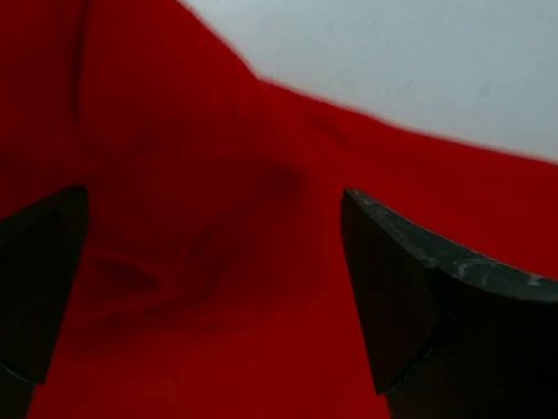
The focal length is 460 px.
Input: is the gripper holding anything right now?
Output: it doesn't look like it's gripping anything, since the jaws are open over the red cloth.
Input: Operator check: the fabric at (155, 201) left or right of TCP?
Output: From what I can see, left.
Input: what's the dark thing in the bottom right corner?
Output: a gripper finger
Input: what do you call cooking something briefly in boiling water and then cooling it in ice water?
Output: blanching
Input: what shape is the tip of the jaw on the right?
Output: pointed, like an angled wedge
